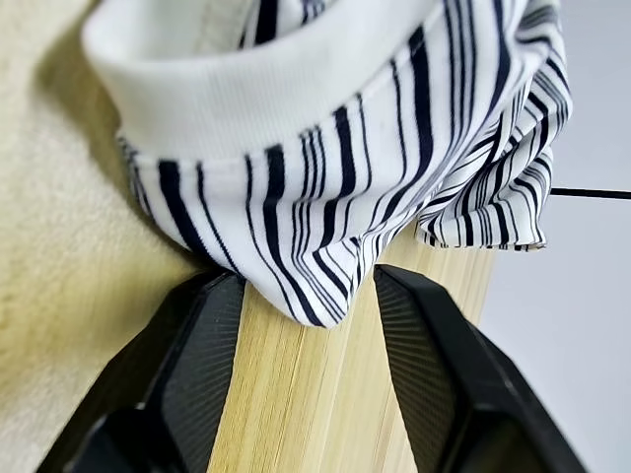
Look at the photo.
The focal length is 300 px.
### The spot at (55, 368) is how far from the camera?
6.5 centimeters

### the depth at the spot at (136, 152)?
6.2 centimeters

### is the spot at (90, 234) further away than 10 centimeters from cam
No

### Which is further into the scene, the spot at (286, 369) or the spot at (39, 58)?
The spot at (286, 369)

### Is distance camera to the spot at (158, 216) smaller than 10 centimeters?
Yes

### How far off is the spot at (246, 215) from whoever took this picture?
7.5 centimeters

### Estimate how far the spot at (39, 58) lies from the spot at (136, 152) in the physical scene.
2.1 centimeters

